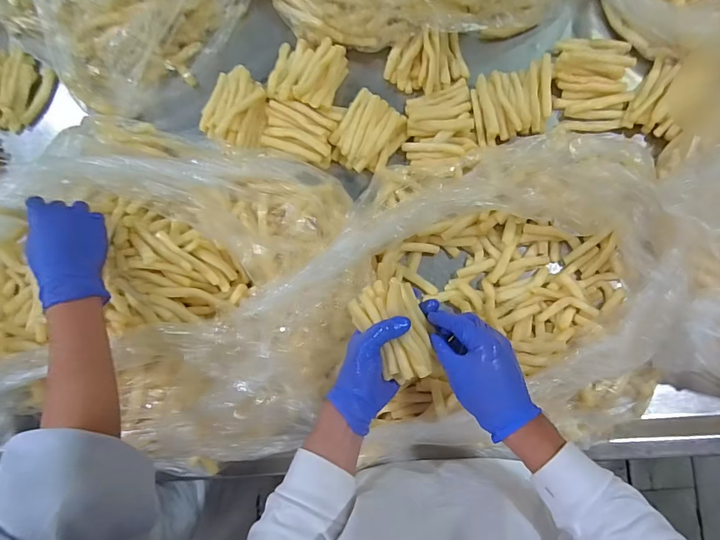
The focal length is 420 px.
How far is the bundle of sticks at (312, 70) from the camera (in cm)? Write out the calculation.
Edge pixels: (270, 74), (347, 74)
Real size ≈ 11.6 cm
Size in pixels = 347 - 270 = 77 px
Distance from the camera = focal length * real size / size in pixels = 420 * 11.6 / 77 = 63.3 cm
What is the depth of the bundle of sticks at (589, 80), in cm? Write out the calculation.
Edge pixels: (594, 39), (594, 132)
Real size ≈ 13.8 cm
Size in pixels = 132 - 39 = 93 px
Distance from the camera = focal length * real size / size in pixels = 420 * 13.8 / 93 = 62.3 cm
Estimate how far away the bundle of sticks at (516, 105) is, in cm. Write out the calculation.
Edge pixels: (549, 54), (480, 146)
Real size ≈ 17.1 cm
Size in pixels = sqrt((549 - 480)^2 + (146 - 54)^2) = 115 px
Distance from the camera = focal length * real size / size in pixels = 420 * 17.1 / 115 = 62.5 cm
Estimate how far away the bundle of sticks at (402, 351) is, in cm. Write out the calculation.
Edge pixels: (375, 280), (429, 377)
Real size ≈ 12.3 cm
Size in pixels = sqrt((429 - 375)^2 + (377 - 280)^2) = 111 px
Distance from the camera = focal length * real size / size in pixels = 420 * 12.3 / 111 = 46.5 cm
